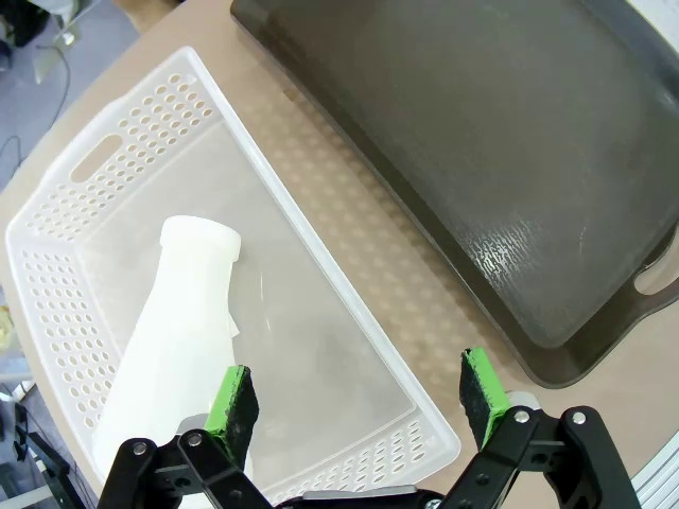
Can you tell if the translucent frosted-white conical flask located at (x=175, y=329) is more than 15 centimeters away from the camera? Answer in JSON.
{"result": true}
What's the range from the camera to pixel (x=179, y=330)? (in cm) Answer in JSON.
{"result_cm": 20.1}
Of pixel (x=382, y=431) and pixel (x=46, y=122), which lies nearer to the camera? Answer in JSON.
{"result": "pixel (x=382, y=431)"}
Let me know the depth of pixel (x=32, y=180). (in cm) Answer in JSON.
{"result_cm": 31.7}
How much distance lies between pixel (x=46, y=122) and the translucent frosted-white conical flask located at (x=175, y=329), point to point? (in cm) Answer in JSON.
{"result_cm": 203.3}
